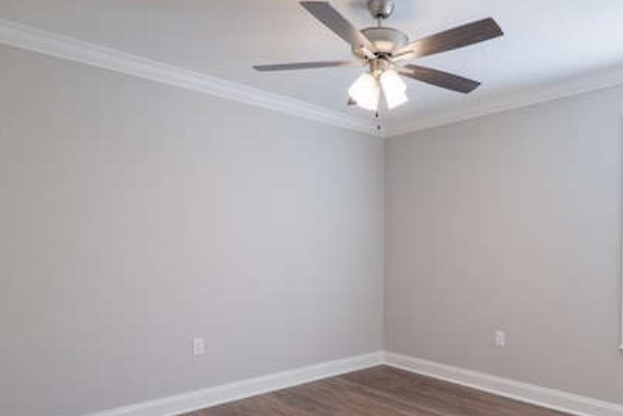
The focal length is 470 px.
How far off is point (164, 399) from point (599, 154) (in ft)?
11.9

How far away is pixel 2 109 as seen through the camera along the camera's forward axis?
9.85ft

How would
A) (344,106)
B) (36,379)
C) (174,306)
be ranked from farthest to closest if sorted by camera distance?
(344,106), (174,306), (36,379)

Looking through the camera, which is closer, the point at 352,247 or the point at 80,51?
the point at 80,51

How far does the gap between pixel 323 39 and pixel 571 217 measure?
7.28 ft

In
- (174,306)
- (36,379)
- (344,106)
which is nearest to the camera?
(36,379)

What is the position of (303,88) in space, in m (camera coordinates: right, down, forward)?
(-0.05, -0.94, 3.85)

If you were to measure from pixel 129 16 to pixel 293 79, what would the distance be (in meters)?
1.20

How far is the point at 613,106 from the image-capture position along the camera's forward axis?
315 centimetres

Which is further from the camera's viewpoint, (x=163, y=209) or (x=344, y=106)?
(x=344, y=106)

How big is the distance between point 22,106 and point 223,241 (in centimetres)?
152

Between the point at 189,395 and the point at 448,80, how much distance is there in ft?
9.36

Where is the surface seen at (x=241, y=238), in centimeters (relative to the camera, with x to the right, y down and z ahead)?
(-55, 26, 390)

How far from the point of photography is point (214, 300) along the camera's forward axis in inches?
146

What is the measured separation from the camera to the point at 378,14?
250 cm

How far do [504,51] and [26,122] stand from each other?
116 inches

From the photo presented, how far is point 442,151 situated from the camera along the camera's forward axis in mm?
4342

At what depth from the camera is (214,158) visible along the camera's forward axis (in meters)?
3.80

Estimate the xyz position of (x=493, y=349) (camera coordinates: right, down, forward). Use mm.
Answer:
(1563, 1212, 3759)

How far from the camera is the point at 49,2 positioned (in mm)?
2725

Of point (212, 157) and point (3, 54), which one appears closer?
point (3, 54)

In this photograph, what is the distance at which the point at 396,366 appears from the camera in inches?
181

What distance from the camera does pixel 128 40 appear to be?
3.14 m
